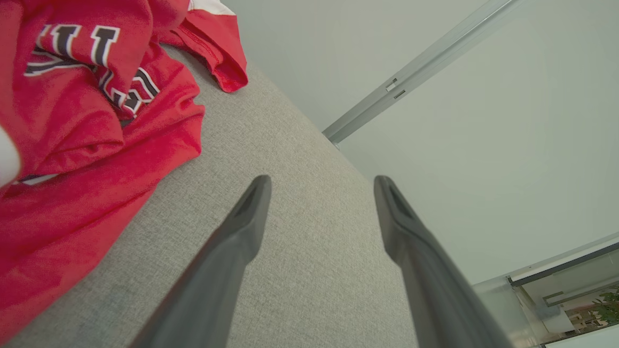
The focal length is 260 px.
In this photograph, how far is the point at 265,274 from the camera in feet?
0.702

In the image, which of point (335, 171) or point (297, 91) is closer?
point (335, 171)

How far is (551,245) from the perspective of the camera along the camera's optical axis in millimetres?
989

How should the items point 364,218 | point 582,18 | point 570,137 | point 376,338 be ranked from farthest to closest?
point 570,137
point 582,18
point 364,218
point 376,338

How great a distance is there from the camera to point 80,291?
0.434ft

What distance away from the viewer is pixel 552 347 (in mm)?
3250

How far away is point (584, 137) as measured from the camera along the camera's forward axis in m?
0.730

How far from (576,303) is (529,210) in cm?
438.6

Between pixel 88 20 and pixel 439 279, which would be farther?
pixel 88 20

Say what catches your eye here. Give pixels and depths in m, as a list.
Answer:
- garment (68, 118): 0.130 m

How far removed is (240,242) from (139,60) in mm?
148

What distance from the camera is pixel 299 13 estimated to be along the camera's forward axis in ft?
2.059

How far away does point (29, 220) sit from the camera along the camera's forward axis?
0.120m

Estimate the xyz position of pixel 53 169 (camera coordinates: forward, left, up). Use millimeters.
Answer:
(130, 131, 2)

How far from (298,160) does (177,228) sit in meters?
0.183

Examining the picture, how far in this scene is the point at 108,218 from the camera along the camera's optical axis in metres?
0.140

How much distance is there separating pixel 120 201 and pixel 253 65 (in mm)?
328

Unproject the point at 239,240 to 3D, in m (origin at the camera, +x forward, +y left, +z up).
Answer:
(0.077, 0.020, -0.020)
